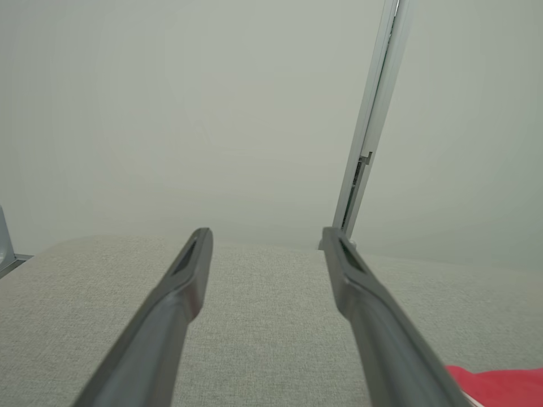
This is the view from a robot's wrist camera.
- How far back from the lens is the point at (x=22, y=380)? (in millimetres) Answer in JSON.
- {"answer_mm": 199}
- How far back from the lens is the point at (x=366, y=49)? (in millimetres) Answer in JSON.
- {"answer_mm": 645}
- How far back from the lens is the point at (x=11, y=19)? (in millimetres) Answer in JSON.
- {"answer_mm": 594}
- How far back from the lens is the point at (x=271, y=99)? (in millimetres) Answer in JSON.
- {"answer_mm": 677}
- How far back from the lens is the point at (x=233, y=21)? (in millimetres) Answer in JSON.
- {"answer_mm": 619}
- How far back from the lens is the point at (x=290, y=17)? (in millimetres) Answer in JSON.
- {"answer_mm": 620}
